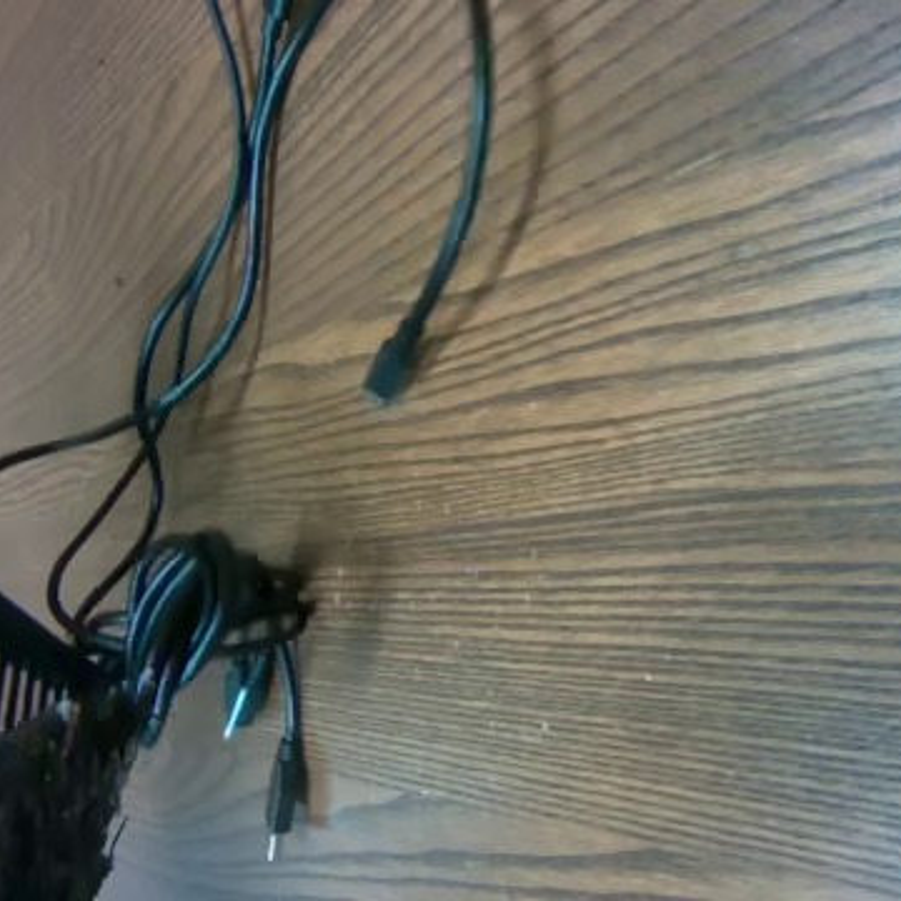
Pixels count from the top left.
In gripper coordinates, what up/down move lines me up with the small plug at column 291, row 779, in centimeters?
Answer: 19.0 down
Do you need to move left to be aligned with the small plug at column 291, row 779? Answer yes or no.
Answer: yes
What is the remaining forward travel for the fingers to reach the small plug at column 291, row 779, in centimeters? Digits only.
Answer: 17.2
